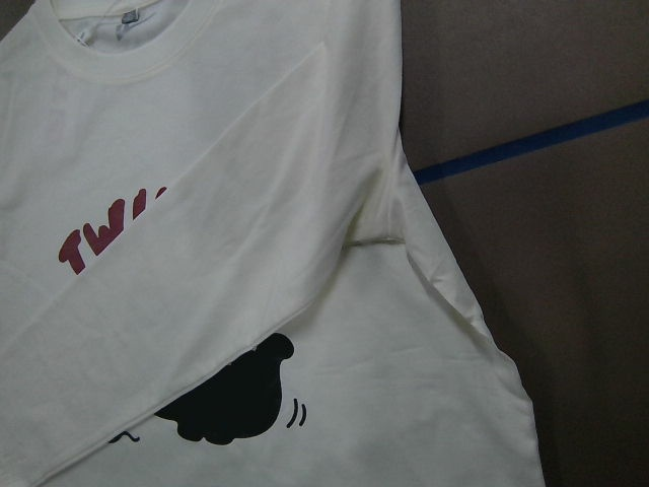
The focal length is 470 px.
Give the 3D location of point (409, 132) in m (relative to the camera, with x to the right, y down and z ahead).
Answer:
(0.056, -0.074, 0.318)

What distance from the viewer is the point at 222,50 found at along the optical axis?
1.192 feet

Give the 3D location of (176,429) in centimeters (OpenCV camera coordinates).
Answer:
(-11.5, 14.6, 36.4)

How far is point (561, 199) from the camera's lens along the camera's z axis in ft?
0.94

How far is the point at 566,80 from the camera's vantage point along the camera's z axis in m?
0.29

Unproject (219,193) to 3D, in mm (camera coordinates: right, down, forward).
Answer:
(-81, -37, 358)

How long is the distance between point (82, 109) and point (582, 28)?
38.4 cm

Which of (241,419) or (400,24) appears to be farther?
(241,419)

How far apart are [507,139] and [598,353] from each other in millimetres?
141

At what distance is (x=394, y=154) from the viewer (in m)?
0.31

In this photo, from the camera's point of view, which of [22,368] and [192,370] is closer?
[192,370]

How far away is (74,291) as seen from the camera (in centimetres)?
39.9

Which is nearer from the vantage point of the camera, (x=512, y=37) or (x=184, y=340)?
(x=512, y=37)

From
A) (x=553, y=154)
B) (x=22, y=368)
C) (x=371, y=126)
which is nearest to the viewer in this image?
(x=553, y=154)

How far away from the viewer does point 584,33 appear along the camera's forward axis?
28.5cm

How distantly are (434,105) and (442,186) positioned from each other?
5.5 cm

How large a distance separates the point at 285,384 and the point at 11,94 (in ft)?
1.19

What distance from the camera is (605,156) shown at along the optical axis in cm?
28.0

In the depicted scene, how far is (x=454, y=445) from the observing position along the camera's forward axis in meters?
0.30

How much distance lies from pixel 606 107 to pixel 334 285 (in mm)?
203

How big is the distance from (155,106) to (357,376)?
0.27 meters

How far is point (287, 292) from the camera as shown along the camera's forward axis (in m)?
0.33

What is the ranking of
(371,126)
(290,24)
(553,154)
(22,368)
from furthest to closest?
1. (22,368)
2. (290,24)
3. (371,126)
4. (553,154)
